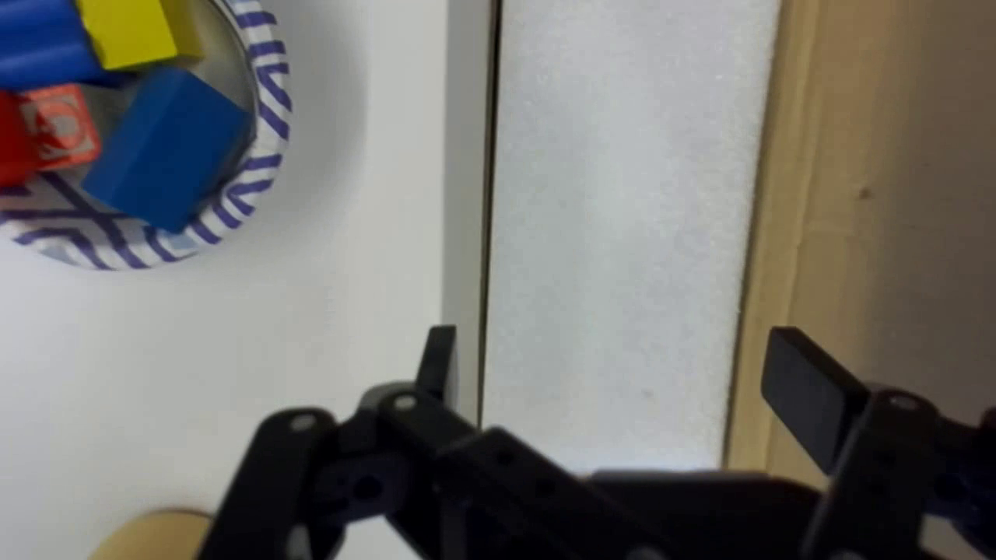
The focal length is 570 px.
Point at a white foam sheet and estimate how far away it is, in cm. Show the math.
Location: (634, 86)
Endpoints: (493, 224), (747, 239)
Span in the image = √((747 - 493)² + (239 - 224)²) = 254 px
Actual span ≈ 13.3 cm
Depth = focal length × actual span / span in the image = 570 × 13.3 / 254 = 29.8 cm
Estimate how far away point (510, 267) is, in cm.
29.5
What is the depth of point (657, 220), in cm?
29.5
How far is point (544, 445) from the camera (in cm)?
32.2
